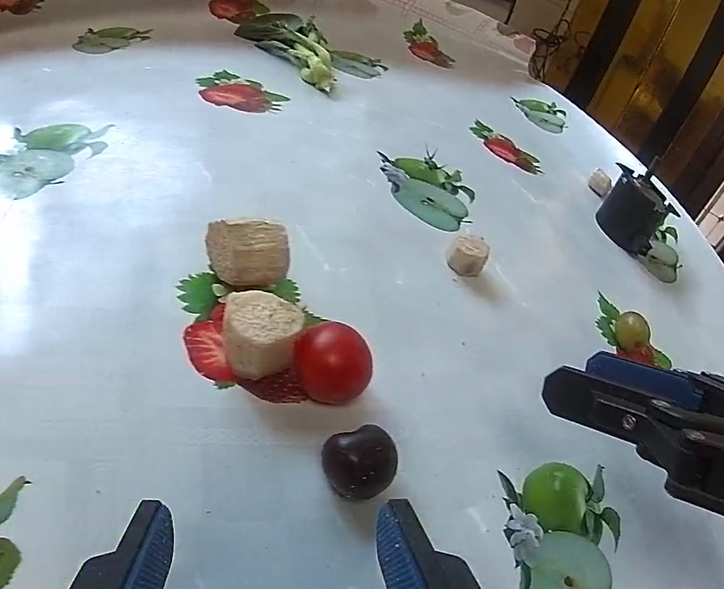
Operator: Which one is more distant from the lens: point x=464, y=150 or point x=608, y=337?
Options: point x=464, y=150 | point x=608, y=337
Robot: point x=464, y=150
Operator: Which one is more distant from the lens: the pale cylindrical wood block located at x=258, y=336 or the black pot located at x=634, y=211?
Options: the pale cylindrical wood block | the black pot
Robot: the black pot
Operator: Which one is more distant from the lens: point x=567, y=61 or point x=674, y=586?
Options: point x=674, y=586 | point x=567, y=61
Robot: point x=567, y=61
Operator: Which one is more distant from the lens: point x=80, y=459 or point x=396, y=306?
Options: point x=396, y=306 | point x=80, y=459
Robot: point x=396, y=306
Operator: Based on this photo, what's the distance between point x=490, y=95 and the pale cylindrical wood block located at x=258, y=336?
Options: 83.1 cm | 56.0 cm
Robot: 56.0 cm
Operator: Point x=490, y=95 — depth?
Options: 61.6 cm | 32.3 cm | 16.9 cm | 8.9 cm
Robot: 61.6 cm
